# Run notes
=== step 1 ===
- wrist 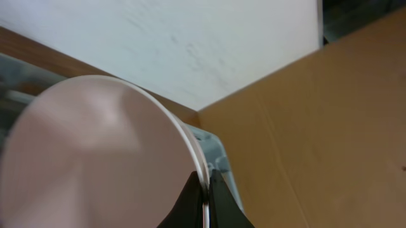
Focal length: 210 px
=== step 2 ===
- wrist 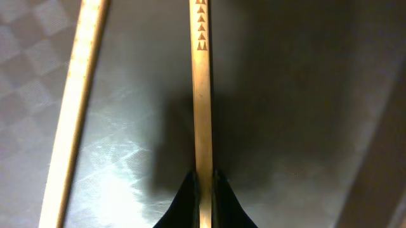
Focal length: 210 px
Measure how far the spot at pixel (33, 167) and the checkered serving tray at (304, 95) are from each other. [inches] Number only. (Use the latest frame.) 5.2
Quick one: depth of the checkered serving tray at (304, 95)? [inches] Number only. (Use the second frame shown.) 3.8
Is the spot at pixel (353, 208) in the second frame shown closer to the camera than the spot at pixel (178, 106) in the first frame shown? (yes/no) yes
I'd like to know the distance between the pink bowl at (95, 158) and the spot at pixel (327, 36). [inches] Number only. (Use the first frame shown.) 20.3
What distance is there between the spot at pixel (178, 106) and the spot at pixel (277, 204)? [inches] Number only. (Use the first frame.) 12.5
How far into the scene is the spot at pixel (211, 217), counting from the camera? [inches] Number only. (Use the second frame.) 3.7
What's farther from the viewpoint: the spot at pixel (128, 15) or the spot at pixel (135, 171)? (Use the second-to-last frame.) spot at pixel (128, 15)
